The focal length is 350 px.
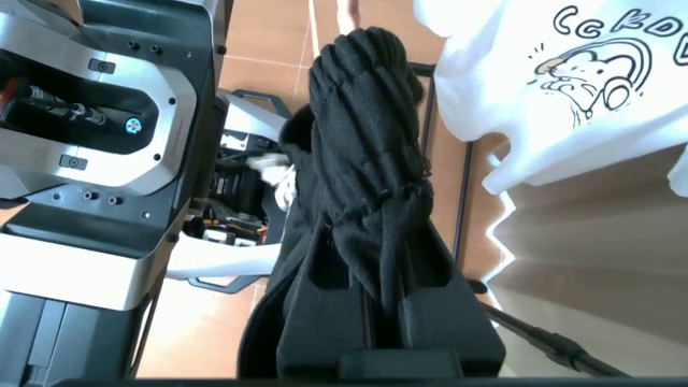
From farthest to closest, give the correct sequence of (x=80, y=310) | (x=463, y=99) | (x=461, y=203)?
(x=461, y=203), (x=463, y=99), (x=80, y=310)

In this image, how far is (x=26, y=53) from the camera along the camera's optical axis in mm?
329

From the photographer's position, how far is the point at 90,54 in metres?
0.364

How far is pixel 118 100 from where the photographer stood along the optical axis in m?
0.375

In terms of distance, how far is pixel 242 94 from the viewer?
105.2 cm

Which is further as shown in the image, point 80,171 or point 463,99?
point 463,99

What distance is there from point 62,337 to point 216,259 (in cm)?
64.6

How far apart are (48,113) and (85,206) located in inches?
3.90

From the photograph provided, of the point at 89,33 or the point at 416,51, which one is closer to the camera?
the point at 89,33

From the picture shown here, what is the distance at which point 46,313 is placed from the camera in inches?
12.77

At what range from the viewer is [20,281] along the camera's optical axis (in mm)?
324

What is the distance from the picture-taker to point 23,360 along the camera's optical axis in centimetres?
32.0

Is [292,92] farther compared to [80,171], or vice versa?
[292,92]

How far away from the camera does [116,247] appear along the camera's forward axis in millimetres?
349

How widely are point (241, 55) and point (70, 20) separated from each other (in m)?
0.932

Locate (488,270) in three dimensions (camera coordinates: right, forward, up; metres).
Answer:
(0.506, 1.161, -0.260)

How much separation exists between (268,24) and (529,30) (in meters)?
1.005

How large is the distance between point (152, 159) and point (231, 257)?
64.2 centimetres

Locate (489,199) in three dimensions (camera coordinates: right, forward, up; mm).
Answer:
(517, 1179, -21)

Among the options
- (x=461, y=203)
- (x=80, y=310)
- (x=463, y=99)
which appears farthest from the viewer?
(x=461, y=203)

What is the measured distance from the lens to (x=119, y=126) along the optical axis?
37.7cm

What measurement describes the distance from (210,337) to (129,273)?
3.510 feet

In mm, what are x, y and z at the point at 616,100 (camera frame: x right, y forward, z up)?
(396, 484, 132)
